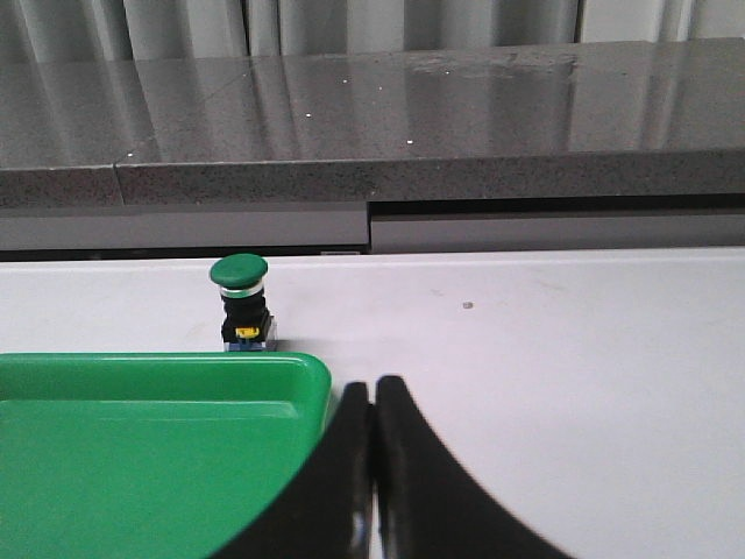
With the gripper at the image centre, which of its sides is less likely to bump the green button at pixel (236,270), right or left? Right.
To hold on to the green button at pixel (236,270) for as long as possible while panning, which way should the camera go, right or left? Left.
